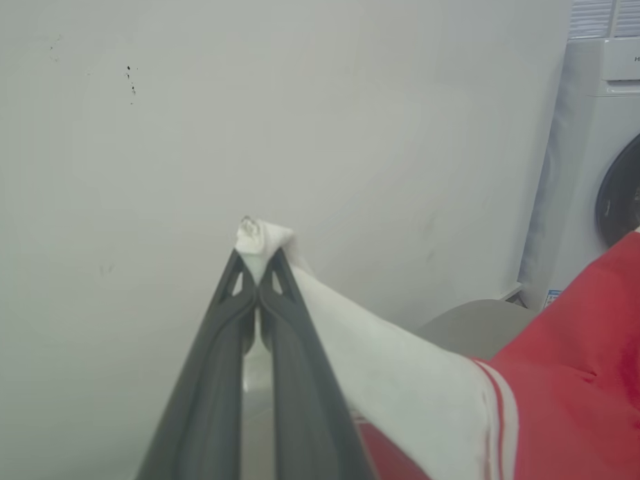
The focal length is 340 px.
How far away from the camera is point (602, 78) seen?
801mm

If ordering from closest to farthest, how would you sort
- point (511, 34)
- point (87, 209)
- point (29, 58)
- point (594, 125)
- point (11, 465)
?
point (29, 58)
point (87, 209)
point (11, 465)
point (511, 34)
point (594, 125)

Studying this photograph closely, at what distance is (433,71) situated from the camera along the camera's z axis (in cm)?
66.5

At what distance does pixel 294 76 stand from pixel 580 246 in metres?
0.90

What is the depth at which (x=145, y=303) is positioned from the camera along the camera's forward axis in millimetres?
514

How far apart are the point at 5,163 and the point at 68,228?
4.36 inches

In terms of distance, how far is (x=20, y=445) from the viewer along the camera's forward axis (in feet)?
1.58

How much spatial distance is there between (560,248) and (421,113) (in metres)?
0.63

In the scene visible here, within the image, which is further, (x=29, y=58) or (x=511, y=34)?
(x=511, y=34)

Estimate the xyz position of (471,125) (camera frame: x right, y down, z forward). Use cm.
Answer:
(32.5, -24.9, 77.0)

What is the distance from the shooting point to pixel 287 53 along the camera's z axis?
50.3 centimetres

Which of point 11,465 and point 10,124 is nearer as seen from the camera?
point 10,124

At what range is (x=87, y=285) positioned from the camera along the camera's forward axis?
17.99 inches

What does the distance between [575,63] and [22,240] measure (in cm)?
116.5

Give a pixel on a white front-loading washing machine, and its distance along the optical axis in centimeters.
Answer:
(623,161), 85.5 centimeters

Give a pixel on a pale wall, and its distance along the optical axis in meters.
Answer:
(34,194), 0.382 meters

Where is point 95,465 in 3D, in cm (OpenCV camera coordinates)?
(-40.3, 41.2, 55.5)

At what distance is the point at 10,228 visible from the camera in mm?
378

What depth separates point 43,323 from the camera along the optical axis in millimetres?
441
